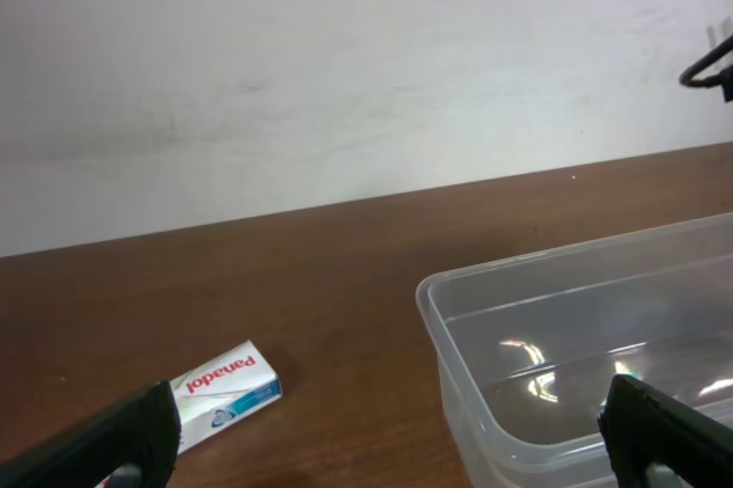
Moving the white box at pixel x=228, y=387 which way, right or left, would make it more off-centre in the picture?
left
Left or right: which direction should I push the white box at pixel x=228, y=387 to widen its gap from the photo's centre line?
left
